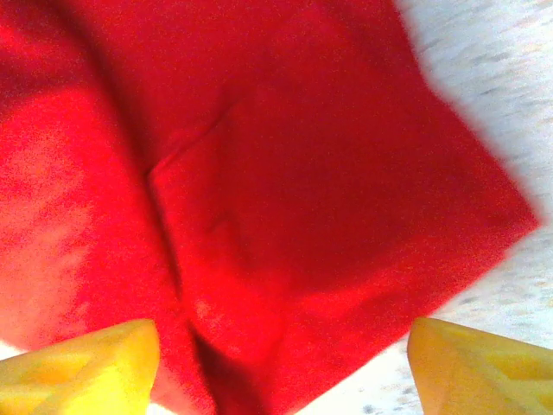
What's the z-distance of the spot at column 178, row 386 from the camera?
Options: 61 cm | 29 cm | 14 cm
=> 14 cm
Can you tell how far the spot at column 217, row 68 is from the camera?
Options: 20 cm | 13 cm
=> 13 cm
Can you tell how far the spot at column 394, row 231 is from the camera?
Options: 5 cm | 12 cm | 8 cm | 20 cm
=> 12 cm
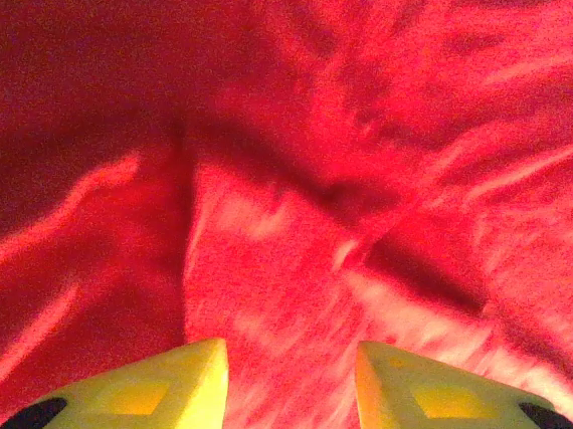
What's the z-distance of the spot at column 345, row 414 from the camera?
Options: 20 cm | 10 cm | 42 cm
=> 20 cm
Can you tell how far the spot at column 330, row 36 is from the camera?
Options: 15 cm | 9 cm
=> 15 cm
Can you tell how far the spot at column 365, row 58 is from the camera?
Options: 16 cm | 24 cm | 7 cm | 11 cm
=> 16 cm
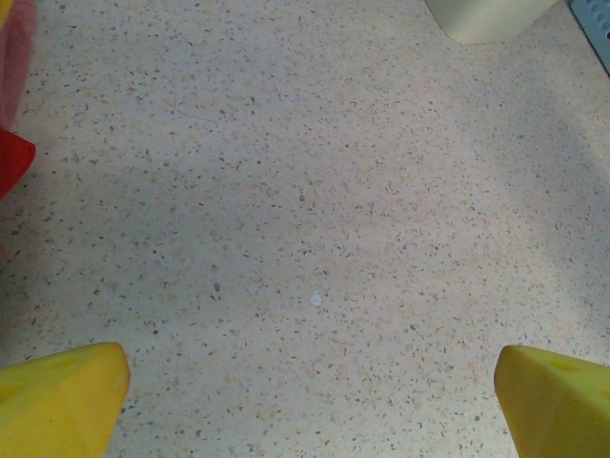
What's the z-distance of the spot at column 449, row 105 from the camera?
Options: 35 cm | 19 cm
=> 35 cm
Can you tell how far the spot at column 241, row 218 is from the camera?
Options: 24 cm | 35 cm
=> 24 cm
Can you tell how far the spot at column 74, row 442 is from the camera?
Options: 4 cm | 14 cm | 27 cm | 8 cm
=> 8 cm
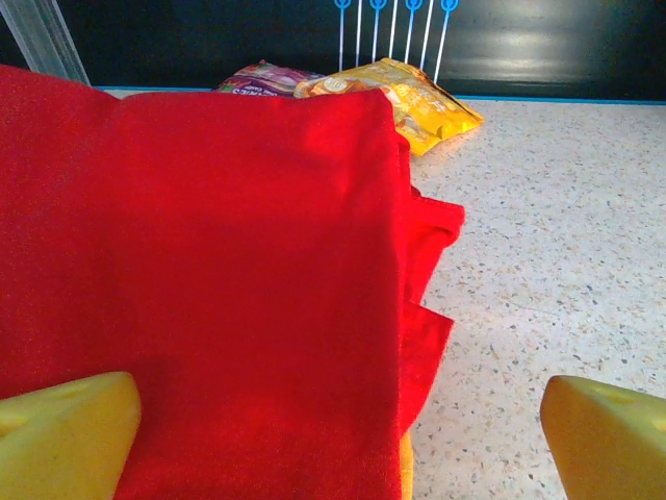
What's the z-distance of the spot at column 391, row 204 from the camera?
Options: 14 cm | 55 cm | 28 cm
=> 14 cm
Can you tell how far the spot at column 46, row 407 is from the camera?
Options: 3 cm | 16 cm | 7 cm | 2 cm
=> 7 cm
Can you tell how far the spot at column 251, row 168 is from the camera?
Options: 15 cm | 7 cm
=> 15 cm
